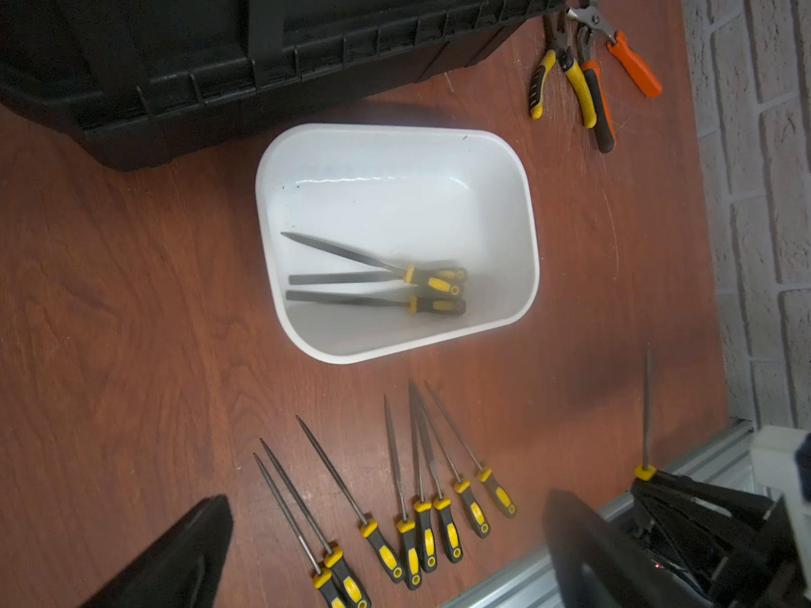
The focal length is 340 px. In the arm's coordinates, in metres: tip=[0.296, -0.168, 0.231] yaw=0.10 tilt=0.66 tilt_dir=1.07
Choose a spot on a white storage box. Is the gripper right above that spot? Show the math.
White storage box: pixel (416, 195)
Spot straight below the gripper: (288, 390)
Gap right in the picture ≈ 0.121 m
Gap up in the picture ≈ 0.177 m
Picture right, in the arm's axes = (cos(yaw), sin(yaw)) = (cos(0.10), sin(0.10)) = (0.995, 0.100)
Picture up, in the arm's axes = (-sin(yaw), cos(yaw)) = (-0.100, 0.995)
Move = gap right × picture right + gap up × picture up = 0.121 × (0.995, 0.100) + 0.177 × (-0.100, 0.995) = (0.103, 0.188) m
New position = tip + move = (0.296, -0.168) + (0.103, 0.188) = (0.399, 0.020) m
Distance to move = √(0.103² + 0.188²) = 0.214 m
Lined up (within 0.02 m)? 0.214 ≥ 0.02, so no
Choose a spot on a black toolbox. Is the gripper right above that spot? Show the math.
Black toolbox: pixel (156, 79)
Spot straight below the gripper: (288, 390)
Gap right in the picture ≈ -0.079 m
Gap up in the picture ≈ 0.161 m
Picture right, in the arm's axes = (cos(yaw), sin(yaw)) = (cos(0.10), sin(0.10)) = (0.995, 0.100)
Picture up, in the arm's axes = (-sin(yaw), cos(yaw)) = (-0.100, 0.995)
Move = gap right × picture right + gap up × picture up = -0.079 × (0.995, 0.100) + 0.161 × (-0.100, 0.995) = (-0.095, 0.152) m
New position = tip + move = (0.296, -0.168) + (-0.095, 0.152) = (0.201, -0.016) m
Distance to move = √((-0.095)² + 0.152²) = 0.179 m
Lined up (within 0.02 m)? 0.179 ≥ 0.02, so no
